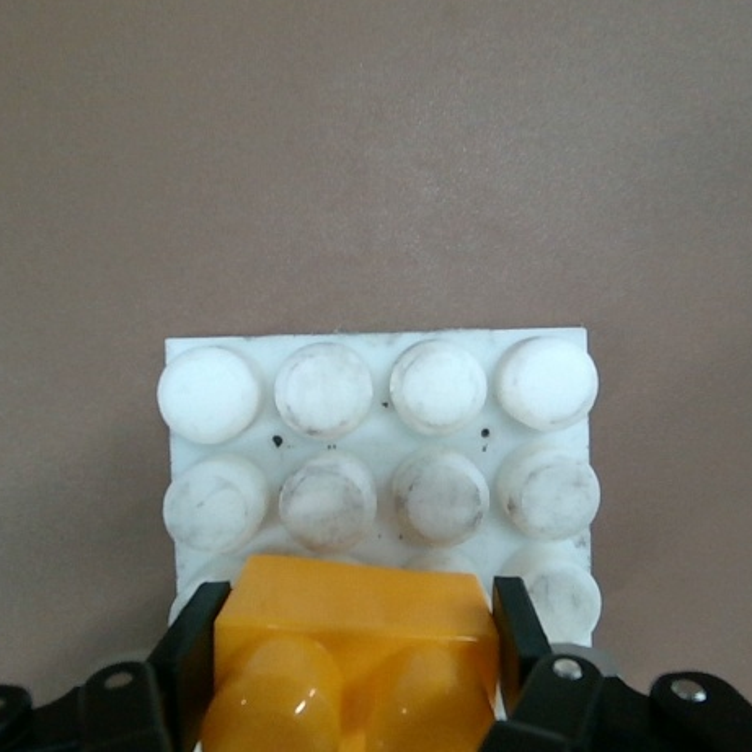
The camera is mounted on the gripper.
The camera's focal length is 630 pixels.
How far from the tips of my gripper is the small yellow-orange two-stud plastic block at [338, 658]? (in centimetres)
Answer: 3 cm
